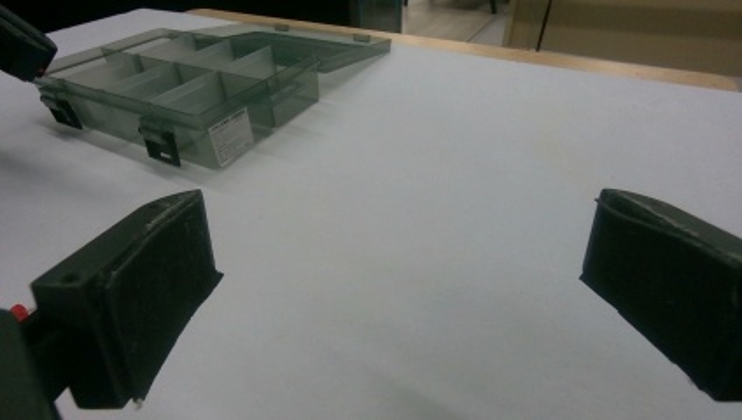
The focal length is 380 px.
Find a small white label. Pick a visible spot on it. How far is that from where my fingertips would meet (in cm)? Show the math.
Where the fingertips would meet: at (400, 232), depth ≈ 11.2 cm
Small white label: at (230, 133), depth ≈ 25.2 cm
Forward = object depth − fingertip depth = 25.2 − 11.2 = 14.0 cm
Right of the fingertips ≈ -10.2 cm
Down from the fingertips ≈ -5.7 cm
Distance = √(forward² + right² + down²) = √(14.0² + (-10.2)² + (-5.7)²) = 18.2 cm
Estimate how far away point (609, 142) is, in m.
0.267
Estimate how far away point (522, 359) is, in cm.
15.0
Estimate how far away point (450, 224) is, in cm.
21.0
